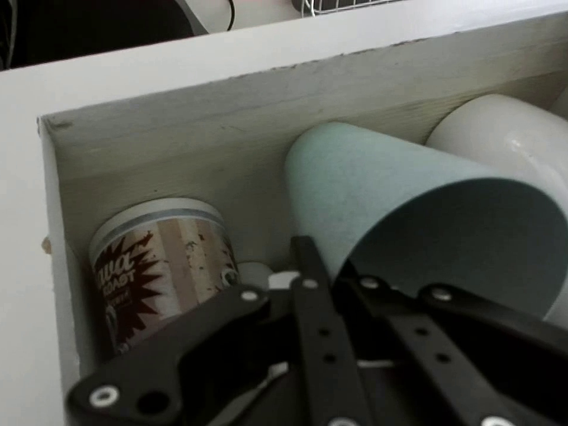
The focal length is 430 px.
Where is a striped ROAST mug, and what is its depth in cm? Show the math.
Pixel: (174, 254)
Edges: (96, 289), (230, 245)
Span in the image = √((230 − 96)² + (289 − 245)²) = 141 px
Actual span ≈ 8.3 cm
Distance from the camera = focal length × actual span ÷ span in the image = 430 × 8.3 ÷ 141 = 25.3 cm
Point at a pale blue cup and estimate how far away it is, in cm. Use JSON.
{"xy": [376, 177], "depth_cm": 16.6}
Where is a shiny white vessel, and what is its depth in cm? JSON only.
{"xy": [546, 154], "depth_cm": 23.6}
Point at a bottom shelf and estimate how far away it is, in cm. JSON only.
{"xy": [234, 171], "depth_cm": 26.2}
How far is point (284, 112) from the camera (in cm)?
23.8
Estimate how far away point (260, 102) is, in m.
0.23
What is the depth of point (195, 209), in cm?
26.3
